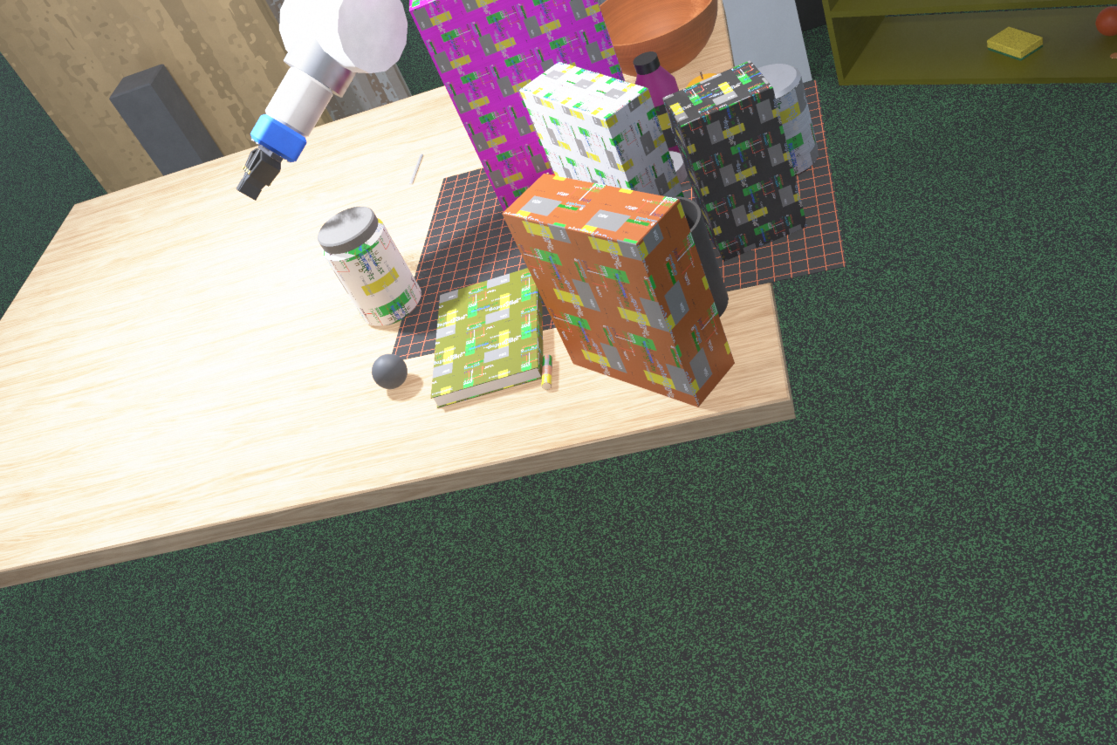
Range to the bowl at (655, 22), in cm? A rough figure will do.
157

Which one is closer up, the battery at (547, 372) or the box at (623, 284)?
box

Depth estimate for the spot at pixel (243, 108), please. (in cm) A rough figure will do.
278

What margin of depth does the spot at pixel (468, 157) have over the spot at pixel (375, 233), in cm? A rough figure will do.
30

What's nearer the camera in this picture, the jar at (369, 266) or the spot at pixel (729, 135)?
spot at pixel (729, 135)

